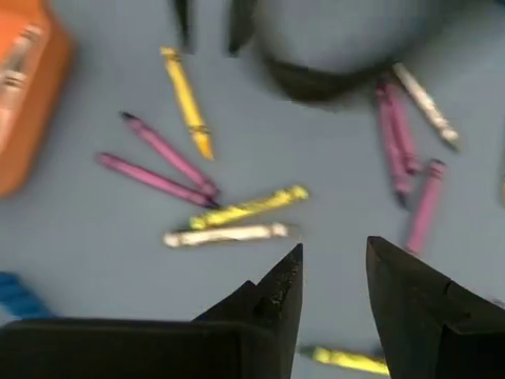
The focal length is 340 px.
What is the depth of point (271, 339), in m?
0.051
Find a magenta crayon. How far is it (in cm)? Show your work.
Pixel: (113, 162)
Edges: (97, 155), (217, 207)
Apparent size = sqrt((217 - 97)**2 + (207 - 155)**2) = 131 px
Actual size ~ 9.1 cm
Depth = focal length * actual size / apparent size = 340 * 9.1 / 131 = 23.6 cm
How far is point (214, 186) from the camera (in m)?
0.234
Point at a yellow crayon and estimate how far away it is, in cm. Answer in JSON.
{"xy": [197, 126], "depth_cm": 24.1}
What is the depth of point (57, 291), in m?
0.221
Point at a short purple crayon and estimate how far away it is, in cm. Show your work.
Pixel: (395, 159)
Edges: (377, 89), (405, 202)
Apparent size = sqrt((405 - 377)**2 + (202 - 89)**2) = 116 px
Actual size ~ 8.8 cm
Depth = focal length * actual size / apparent size = 340 * 8.8 / 116 = 25.8 cm
